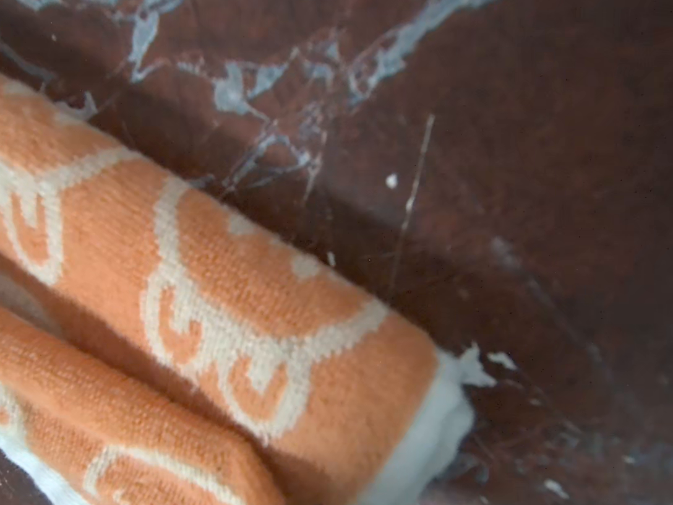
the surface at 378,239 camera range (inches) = 3
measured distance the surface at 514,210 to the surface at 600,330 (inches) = 1
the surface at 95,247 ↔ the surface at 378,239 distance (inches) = 2
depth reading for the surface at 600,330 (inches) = 3
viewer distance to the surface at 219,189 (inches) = 4
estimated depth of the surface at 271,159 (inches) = 3
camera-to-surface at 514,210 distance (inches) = 3
